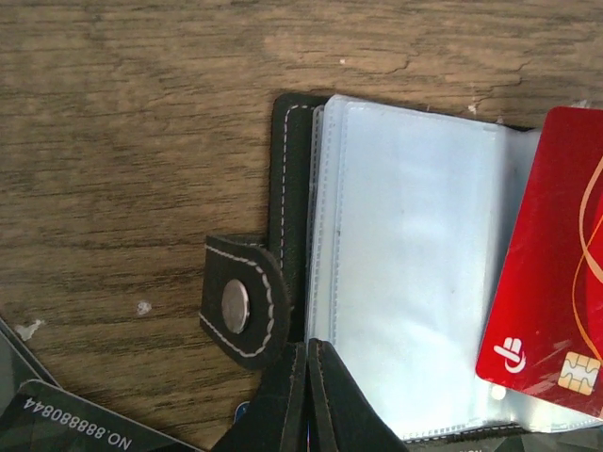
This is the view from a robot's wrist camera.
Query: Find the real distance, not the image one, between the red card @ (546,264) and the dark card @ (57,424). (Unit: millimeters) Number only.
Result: 140
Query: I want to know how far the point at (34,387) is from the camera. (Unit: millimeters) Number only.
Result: 90
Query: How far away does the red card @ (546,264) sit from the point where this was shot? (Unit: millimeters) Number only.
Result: 109
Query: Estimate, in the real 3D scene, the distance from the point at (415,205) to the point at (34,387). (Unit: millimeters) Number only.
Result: 111
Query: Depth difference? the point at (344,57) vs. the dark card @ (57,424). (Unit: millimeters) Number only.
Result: 22
